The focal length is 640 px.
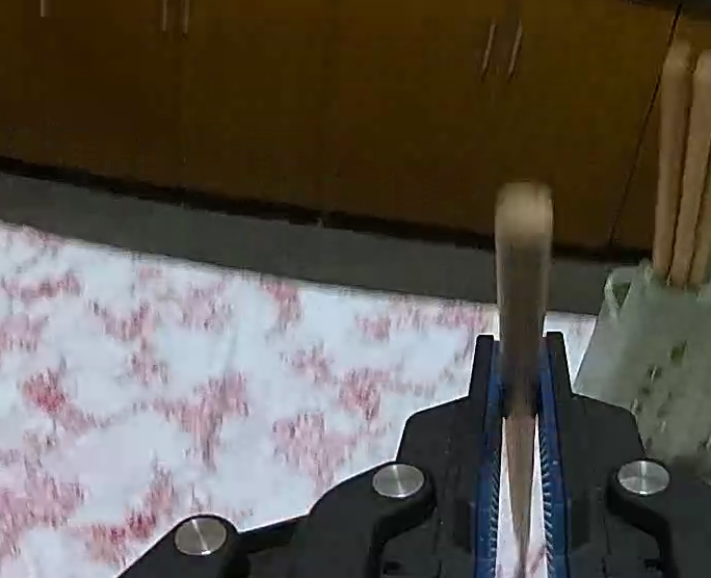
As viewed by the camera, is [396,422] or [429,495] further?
[396,422]

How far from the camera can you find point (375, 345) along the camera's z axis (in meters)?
0.417

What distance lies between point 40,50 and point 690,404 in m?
1.695

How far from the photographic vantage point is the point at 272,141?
60.33 inches

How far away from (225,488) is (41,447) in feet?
0.359

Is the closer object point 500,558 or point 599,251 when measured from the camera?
point 500,558

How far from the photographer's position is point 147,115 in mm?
1538

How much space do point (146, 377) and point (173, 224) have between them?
4.379ft

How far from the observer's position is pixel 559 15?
124.0 centimetres

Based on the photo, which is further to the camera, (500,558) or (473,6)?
(473,6)

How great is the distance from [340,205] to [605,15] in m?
0.787

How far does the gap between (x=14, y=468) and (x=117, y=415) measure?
0.073m

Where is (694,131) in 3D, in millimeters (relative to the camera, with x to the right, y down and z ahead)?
(104, -48, 173)

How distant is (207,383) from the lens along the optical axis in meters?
0.380

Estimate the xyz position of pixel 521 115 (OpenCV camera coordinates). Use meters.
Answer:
(0.374, -0.395, 1.393)

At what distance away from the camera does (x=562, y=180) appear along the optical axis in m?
1.477

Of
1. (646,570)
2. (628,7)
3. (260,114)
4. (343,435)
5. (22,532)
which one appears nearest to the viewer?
(646,570)

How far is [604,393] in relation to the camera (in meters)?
0.302

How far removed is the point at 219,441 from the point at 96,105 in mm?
1446

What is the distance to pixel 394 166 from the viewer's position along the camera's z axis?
152.4cm

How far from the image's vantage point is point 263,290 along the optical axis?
1.482 feet

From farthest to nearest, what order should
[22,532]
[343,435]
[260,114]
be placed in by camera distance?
[260,114] > [343,435] > [22,532]

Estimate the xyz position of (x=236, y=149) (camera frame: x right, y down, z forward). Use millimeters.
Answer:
(-304, -334, 1558)
